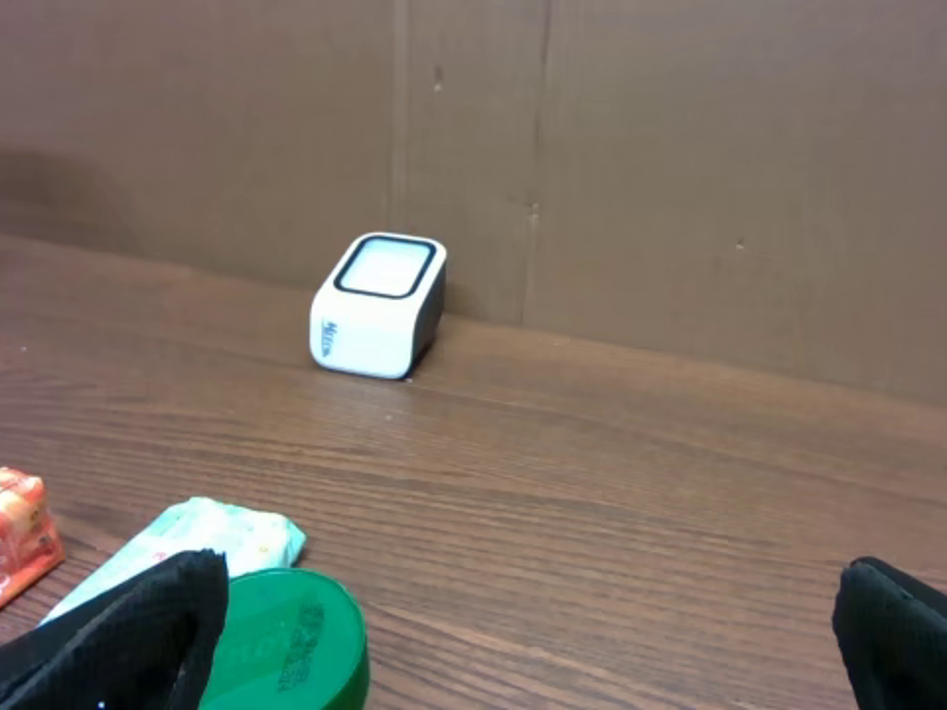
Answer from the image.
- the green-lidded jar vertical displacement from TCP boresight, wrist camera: Down: 9.6 cm
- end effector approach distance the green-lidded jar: 6.8 cm
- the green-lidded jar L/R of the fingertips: Left
